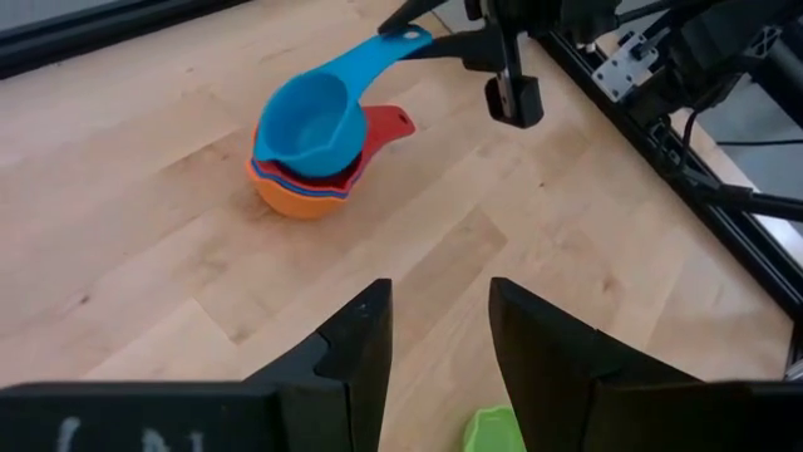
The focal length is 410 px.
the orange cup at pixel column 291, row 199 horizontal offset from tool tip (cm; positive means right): -9.2
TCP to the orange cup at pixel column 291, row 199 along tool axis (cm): 18.5
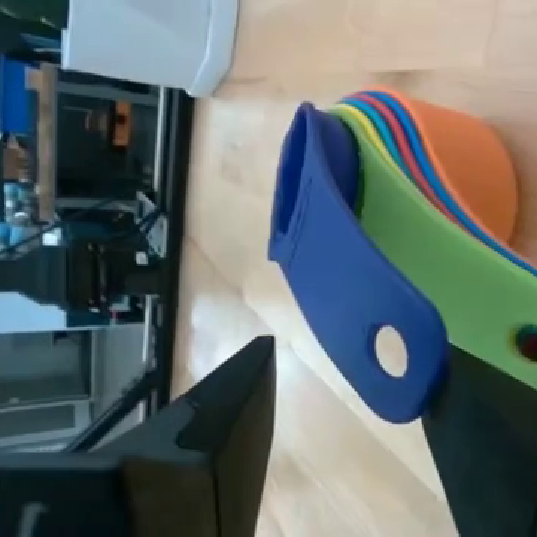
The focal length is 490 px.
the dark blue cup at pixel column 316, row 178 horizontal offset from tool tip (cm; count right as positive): -0.5
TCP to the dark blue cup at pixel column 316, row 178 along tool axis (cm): 3.0
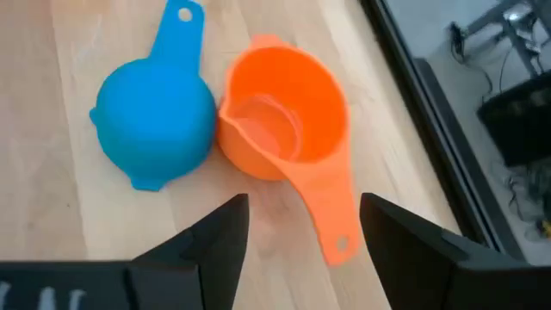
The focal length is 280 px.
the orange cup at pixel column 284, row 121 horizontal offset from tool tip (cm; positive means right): -0.4
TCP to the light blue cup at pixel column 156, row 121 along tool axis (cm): 5.1
